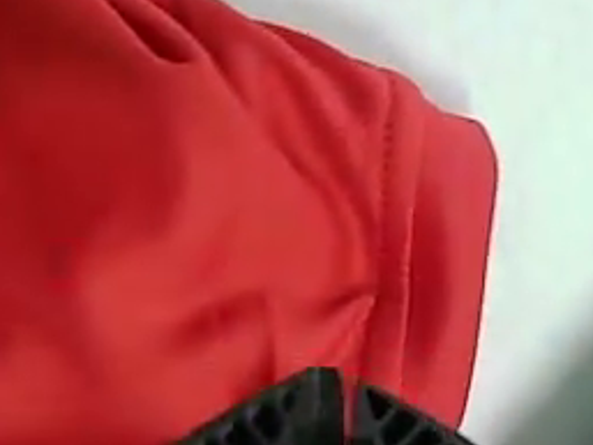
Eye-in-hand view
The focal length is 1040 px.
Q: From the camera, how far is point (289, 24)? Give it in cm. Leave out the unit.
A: 19.8
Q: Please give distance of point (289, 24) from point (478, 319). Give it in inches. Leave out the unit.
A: 2.7
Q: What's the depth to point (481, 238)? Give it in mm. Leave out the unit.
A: 199
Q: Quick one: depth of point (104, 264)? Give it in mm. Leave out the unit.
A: 185
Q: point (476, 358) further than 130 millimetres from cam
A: yes
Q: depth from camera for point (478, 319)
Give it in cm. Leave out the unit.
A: 20.3
